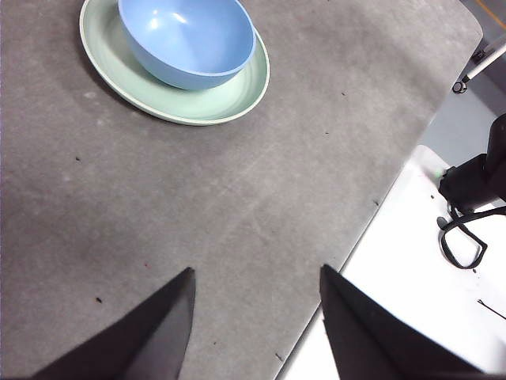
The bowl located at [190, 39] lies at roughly 41.8 cm from the camera.
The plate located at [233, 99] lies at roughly 40.9 cm from the camera.
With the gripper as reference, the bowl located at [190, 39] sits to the left.
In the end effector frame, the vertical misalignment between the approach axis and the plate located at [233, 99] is 2.5 cm up.
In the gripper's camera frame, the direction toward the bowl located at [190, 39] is up.
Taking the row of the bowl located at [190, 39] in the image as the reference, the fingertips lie below it.
